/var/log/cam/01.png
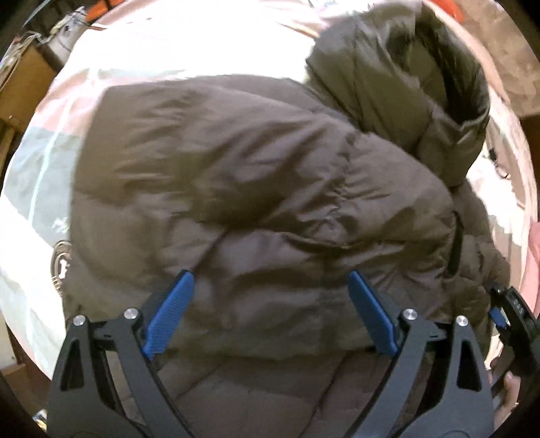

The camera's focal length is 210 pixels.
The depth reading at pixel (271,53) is 19.4 cm.
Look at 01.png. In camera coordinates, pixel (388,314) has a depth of 7.0 cm.
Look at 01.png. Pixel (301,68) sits 19.6 cm from the camera.
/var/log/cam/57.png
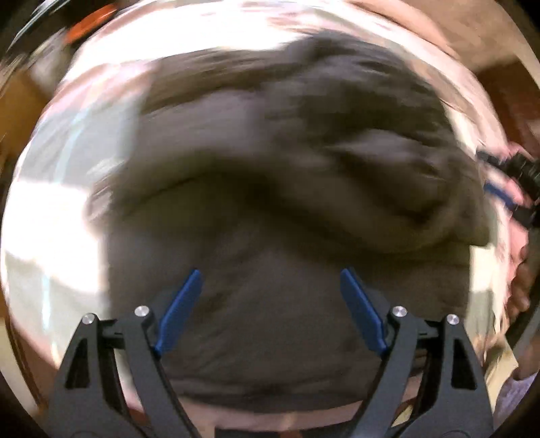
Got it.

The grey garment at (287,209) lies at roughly 22.0 cm from the camera.
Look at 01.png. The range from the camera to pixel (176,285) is 8.9 cm.
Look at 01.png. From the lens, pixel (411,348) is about 4.8 cm away.
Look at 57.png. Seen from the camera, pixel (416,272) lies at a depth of 22.1 cm.
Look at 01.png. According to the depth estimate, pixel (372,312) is 7.8 cm from the camera.
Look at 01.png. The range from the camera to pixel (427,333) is 5.2 cm.
